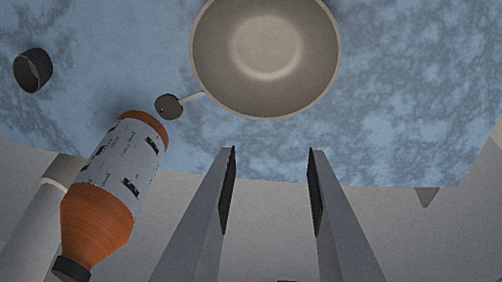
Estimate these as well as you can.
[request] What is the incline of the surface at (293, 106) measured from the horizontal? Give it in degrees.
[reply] 59
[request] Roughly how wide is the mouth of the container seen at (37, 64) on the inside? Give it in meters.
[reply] 0.04
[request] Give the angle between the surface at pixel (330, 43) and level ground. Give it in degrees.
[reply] 57
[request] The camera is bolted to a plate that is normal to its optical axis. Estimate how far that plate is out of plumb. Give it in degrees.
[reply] 51
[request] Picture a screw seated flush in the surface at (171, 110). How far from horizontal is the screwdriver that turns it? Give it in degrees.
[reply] 90
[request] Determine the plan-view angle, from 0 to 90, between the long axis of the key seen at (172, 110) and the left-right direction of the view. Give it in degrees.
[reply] 24
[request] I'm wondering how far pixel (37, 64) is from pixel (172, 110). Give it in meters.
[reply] 0.16
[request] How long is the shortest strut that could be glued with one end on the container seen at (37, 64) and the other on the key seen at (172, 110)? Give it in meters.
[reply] 0.13
